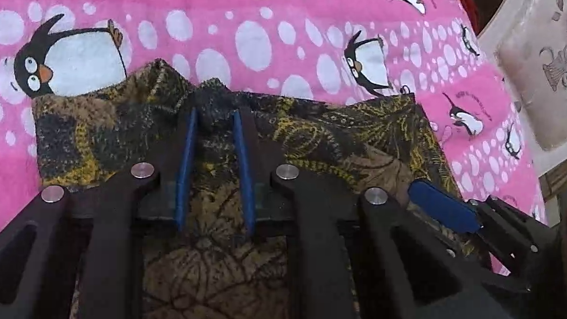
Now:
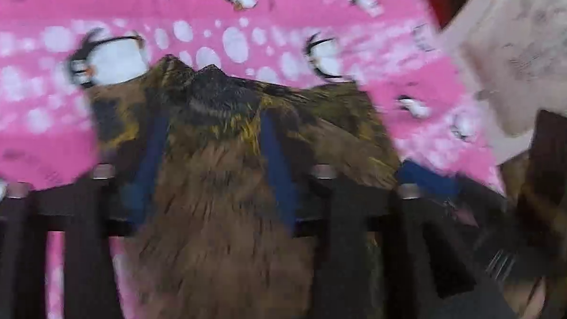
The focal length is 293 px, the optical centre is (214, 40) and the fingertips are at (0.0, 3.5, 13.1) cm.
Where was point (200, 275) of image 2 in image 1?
out of view
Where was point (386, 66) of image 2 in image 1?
[437, 73]
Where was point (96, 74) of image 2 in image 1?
[51, 79]
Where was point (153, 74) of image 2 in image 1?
[134, 85]
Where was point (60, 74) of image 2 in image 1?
[5, 76]
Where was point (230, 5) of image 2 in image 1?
out of view
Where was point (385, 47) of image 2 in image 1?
[435, 51]
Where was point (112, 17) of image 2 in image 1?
[81, 1]
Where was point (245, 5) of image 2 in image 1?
out of view
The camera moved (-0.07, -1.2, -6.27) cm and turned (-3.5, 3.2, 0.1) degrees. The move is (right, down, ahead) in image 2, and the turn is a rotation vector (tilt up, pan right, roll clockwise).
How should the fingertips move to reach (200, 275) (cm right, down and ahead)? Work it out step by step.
In image 1: out of view, so can't triangulate
Depth: about 11.1 cm
Right of the camera: about -0.7 cm
Down from the camera: about 11.6 cm
From the fingertips = (right, down, depth) - fingertips = (-0.7, 11.6, 11.1) - (0.0, 3.5, 13.1) = (-0.7, 8.1, -2.0) cm
Would the fingertips close on that exact spot? no
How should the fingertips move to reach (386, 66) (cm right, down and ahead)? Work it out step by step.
In image 1: (437, 73)
Lens distortion: too large to triangulate
Depth: about 29.0 cm
Right of the camera: about 19.5 cm
Down from the camera: about 2.9 cm
From the fingertips = (right, down, depth) - fingertips = (19.5, 2.9, 29.0) - (0.0, 3.5, 13.1) = (19.5, -0.6, 15.9) cm
Would the fingertips close on that exact spot? no
